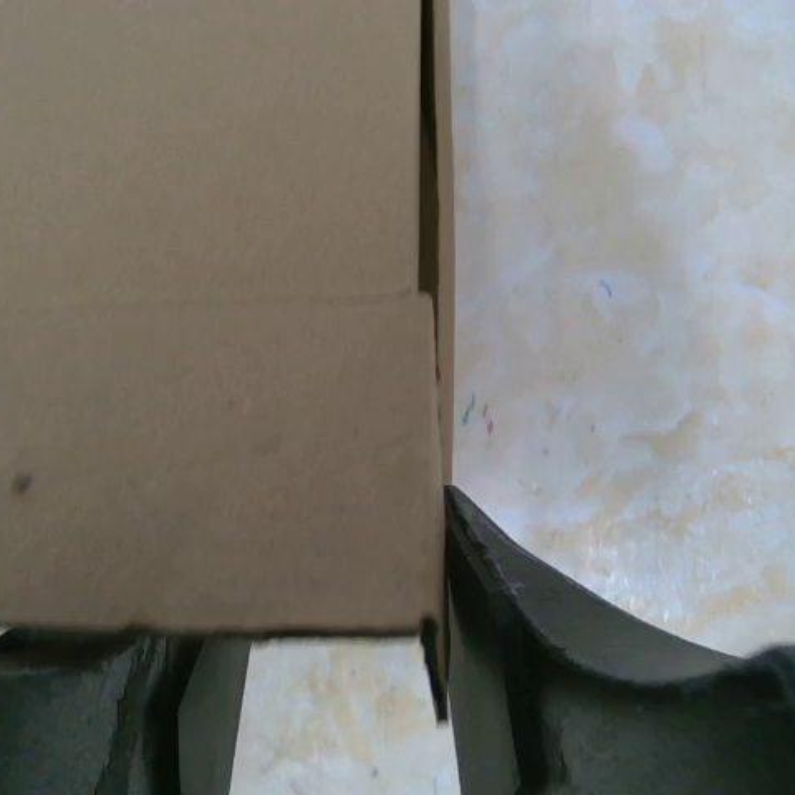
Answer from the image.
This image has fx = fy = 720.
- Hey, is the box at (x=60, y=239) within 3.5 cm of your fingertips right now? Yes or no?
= No
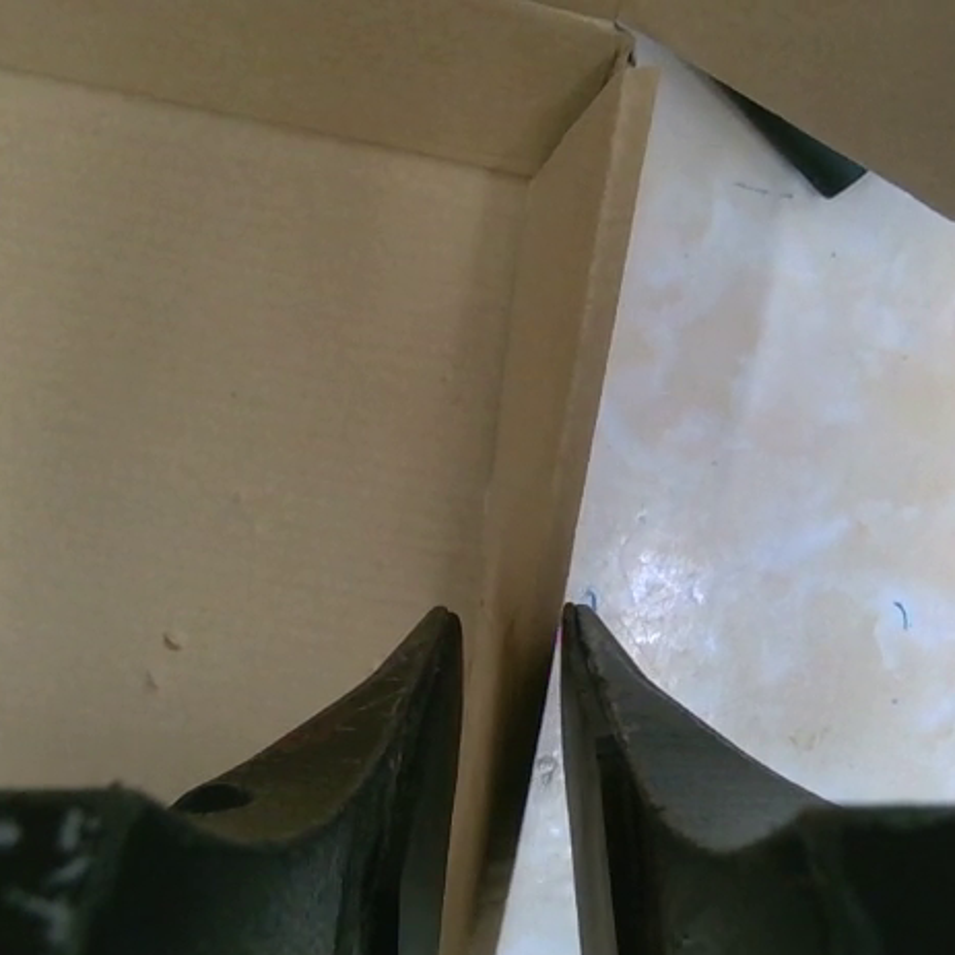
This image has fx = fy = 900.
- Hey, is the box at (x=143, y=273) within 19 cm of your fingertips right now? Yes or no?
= Yes
